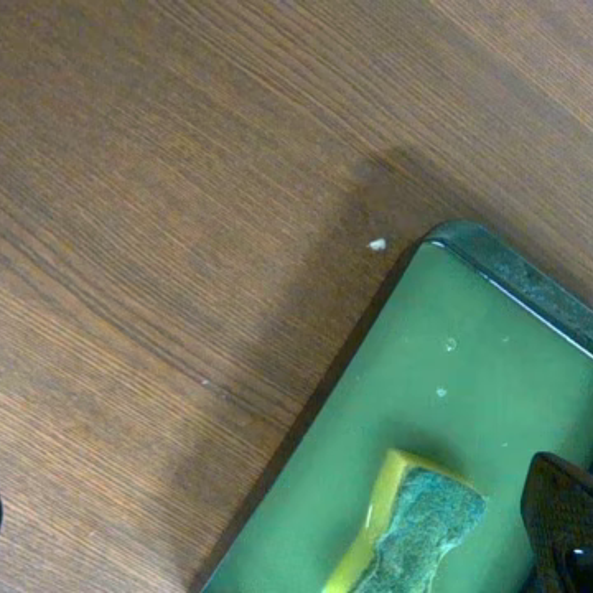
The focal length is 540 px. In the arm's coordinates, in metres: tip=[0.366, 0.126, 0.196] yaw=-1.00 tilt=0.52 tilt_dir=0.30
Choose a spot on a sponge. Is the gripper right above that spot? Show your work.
Sponge: pixel (425, 508)
Where the gripper would land: (204, 374)
Offset right in the picture: about 0.120 m
Offset up in the picture: about -0.071 m
Picture right, in the arm's axes = (cos(yaw), sin(yaw)) = (cos(-1.00), sin(-1.00)) = (0.540, -0.841)
Picture up, in the arm's axes = (-sin(yaw), cos(yaw)) = (0.841, 0.540)
Move = offset right * picture right + offset up * picture up = 0.120 * (0.540, -0.841) + (-0.071) * (0.841, 0.540) = (0.005, -0.139) m
Target = tip + move = (0.366, 0.126) + (0.005, -0.139) = (0.371, -0.013) m
Distance to move = sqrt(0.005^2 + (-0.139)^2) = 0.139 m
Lined up (within 0.02 m)? 0.139 >= 0.02, so no
